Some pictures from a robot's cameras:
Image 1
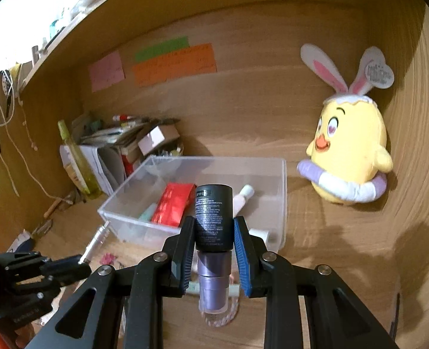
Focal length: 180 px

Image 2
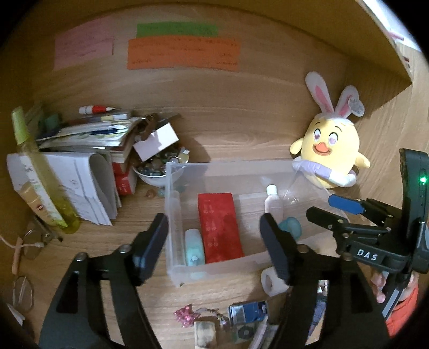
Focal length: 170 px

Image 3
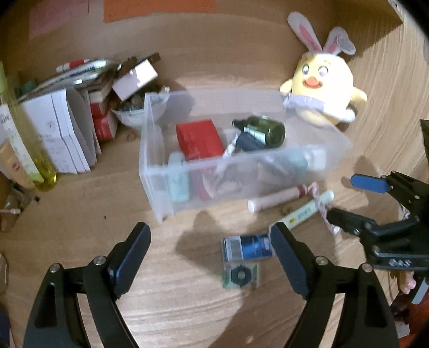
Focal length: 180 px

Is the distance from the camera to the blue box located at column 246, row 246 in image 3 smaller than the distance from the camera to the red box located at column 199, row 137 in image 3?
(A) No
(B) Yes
(B) Yes
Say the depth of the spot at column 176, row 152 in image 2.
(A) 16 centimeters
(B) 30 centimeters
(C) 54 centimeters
(B) 30 centimeters
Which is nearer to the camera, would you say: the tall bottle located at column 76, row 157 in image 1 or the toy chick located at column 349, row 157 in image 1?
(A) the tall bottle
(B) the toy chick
(B) the toy chick
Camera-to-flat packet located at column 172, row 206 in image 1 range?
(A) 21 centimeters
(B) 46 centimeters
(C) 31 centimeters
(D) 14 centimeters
(C) 31 centimeters
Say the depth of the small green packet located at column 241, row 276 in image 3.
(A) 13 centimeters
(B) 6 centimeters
(A) 13 centimeters
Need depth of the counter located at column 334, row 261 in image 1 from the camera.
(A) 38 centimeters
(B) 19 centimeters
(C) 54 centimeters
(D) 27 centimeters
(B) 19 centimeters
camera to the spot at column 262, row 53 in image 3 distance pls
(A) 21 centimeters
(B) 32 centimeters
(B) 32 centimeters
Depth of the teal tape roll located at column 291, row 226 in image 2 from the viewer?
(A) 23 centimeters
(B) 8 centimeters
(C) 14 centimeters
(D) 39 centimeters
(A) 23 centimeters
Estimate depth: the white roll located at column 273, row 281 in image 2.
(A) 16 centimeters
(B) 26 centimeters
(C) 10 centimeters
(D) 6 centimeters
(A) 16 centimeters
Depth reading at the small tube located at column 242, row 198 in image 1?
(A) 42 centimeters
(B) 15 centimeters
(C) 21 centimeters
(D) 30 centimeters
(D) 30 centimeters
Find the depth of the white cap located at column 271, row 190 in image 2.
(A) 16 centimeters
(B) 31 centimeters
(B) 31 centimeters
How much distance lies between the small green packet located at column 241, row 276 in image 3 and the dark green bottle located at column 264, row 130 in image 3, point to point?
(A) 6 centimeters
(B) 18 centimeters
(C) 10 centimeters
(B) 18 centimeters
